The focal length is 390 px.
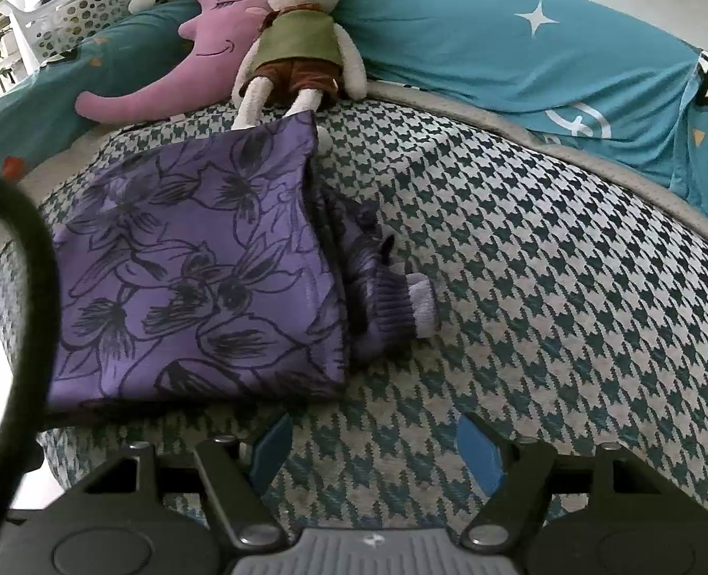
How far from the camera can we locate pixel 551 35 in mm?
319

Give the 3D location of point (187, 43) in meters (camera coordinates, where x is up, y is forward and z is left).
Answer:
(0.407, 0.506, 0.274)

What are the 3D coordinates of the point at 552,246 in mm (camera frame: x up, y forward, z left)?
(36, 276, -154)

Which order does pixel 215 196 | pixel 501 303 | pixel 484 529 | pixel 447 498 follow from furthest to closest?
1. pixel 215 196
2. pixel 501 303
3. pixel 447 498
4. pixel 484 529

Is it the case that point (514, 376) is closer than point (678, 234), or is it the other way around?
point (514, 376)

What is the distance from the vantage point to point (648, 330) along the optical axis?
0.725 feet

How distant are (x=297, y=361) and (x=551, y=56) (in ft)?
1.322

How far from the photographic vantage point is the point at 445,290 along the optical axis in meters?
0.263

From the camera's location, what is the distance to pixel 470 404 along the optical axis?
21.2 cm

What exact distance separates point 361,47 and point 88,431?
538mm

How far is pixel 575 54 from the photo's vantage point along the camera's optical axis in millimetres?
312

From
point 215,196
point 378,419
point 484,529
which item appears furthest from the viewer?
point 215,196

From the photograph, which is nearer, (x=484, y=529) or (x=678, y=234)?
(x=484, y=529)

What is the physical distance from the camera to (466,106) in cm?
41.2

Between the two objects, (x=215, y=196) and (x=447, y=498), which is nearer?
(x=447, y=498)

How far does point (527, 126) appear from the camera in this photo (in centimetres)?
38.5

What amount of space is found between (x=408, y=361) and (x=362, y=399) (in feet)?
0.121

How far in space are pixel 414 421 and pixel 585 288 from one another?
160mm

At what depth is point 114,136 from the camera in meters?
0.437

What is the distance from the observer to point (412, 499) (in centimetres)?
18.0

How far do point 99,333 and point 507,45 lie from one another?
1.557 ft

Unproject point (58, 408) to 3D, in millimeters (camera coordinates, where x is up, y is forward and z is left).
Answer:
(-69, 183, 186)

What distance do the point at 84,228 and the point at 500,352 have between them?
328 mm
